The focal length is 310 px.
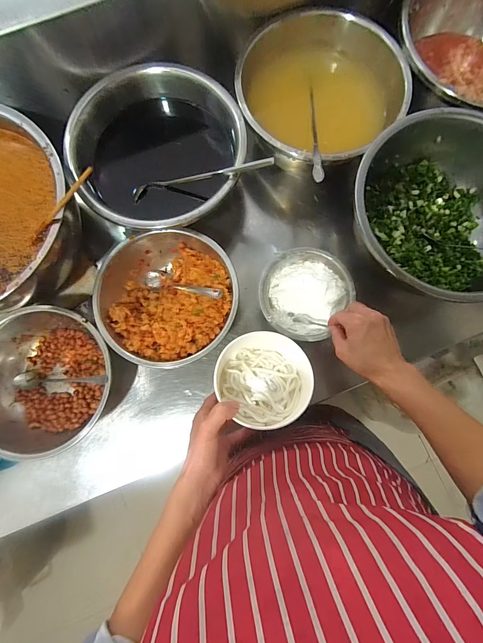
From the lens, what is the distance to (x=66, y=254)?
0.487m

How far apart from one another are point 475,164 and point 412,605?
0.626 metres

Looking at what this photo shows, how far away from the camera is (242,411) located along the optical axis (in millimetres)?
414

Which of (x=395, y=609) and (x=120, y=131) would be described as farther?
(x=120, y=131)

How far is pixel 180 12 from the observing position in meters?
0.558

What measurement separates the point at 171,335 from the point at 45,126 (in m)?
0.410

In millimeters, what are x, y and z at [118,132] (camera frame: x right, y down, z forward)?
(-276, -425, 689)

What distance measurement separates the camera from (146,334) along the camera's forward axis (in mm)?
484

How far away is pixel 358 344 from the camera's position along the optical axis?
15.08 inches

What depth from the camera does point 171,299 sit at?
1.706 feet

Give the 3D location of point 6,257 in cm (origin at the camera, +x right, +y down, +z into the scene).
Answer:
(-33.2, -9.1, 43.4)

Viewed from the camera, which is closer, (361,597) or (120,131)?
(361,597)

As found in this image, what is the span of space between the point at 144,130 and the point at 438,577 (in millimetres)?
876

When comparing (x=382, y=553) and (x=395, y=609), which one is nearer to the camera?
(x=395, y=609)

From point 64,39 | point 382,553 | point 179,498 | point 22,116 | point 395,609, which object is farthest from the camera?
point 64,39

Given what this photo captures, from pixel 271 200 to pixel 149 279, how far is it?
13.07 inches

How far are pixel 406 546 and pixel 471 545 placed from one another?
0.033 m

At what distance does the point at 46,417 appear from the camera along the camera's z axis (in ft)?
1.638

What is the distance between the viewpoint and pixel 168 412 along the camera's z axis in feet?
1.740

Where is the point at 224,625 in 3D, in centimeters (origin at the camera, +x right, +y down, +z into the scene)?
(-0.9, 16.2, 16.4)

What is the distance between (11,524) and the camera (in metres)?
0.499

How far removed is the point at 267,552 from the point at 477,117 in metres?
0.616

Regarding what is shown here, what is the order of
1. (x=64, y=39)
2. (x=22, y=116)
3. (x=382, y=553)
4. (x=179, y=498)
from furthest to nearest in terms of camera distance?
(x=64, y=39) → (x=22, y=116) → (x=179, y=498) → (x=382, y=553)
